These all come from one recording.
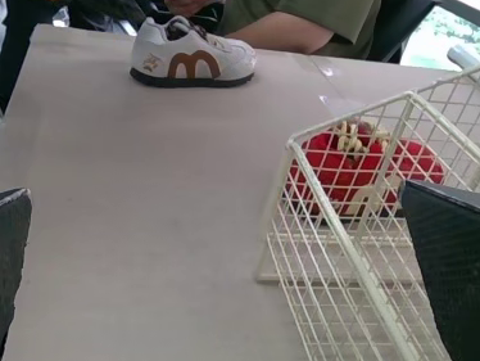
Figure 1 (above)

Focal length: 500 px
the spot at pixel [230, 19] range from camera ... 108.3 cm.
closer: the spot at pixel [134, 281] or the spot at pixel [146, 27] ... The spot at pixel [134, 281].
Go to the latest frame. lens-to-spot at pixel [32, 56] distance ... 55.8 cm.
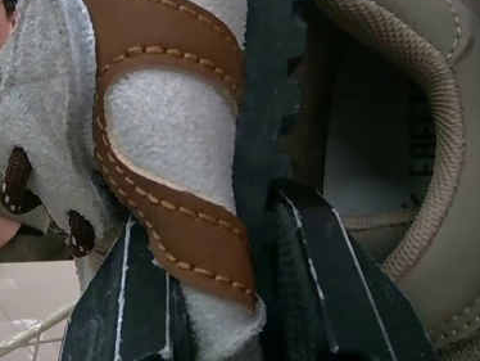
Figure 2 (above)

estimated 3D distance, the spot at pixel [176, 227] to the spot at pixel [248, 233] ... 1.4 cm.
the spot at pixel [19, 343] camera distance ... 14.3 cm.
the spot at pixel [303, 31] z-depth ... 8.5 cm.
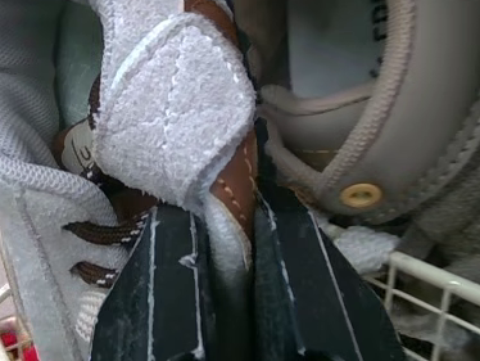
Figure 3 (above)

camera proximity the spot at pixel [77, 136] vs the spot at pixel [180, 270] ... The spot at pixel [180, 270].
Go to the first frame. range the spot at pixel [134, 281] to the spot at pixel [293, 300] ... 10.3 cm.
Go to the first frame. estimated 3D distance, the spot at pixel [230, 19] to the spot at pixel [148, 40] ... 56.7 cm.
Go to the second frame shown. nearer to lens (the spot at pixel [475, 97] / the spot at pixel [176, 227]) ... The spot at pixel [176, 227].
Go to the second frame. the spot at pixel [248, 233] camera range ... 7.7 cm.
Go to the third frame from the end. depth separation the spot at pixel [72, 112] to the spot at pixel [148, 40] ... 8.6 cm.
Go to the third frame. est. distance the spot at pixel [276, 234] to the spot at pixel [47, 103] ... 6.9 cm.
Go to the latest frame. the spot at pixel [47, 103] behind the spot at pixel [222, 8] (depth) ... 2.3 cm.
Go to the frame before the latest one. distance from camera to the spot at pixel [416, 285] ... 10.2 cm.
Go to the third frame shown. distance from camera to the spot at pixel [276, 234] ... 7.3 cm.
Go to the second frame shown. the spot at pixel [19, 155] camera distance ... 8.5 cm.
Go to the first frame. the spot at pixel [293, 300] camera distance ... 33.6 cm.
